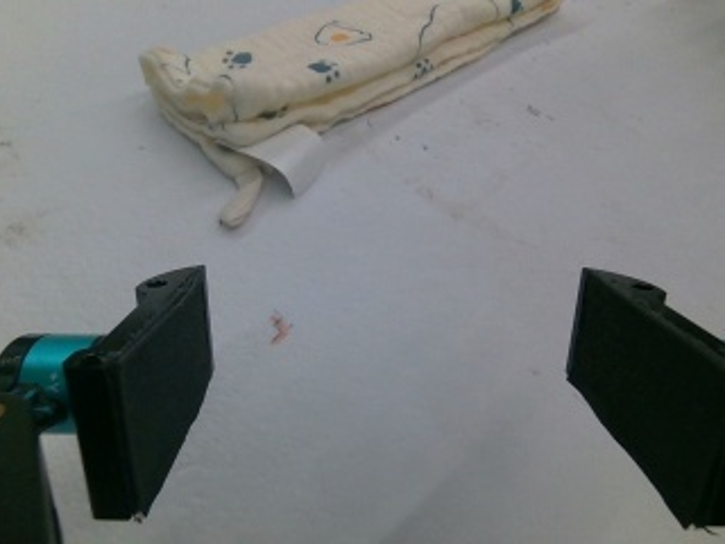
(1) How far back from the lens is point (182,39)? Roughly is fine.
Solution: 275 millimetres.
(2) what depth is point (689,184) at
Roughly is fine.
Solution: 246 millimetres.
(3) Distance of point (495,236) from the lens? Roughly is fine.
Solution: 207 millimetres.
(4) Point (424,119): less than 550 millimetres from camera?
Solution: Yes.
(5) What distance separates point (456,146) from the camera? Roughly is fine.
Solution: 243 millimetres.
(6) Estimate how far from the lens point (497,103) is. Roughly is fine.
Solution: 271 millimetres.
